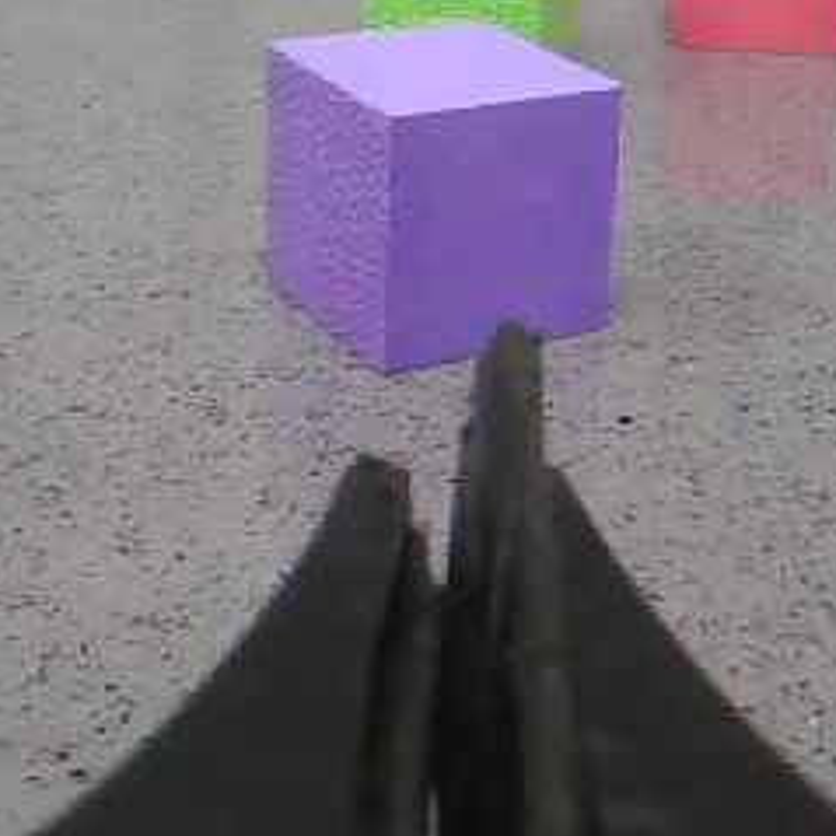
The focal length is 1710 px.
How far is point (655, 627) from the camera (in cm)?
9.2
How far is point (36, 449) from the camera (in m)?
0.333
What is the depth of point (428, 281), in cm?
36.8
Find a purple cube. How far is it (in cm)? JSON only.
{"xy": [442, 155], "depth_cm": 35.9}
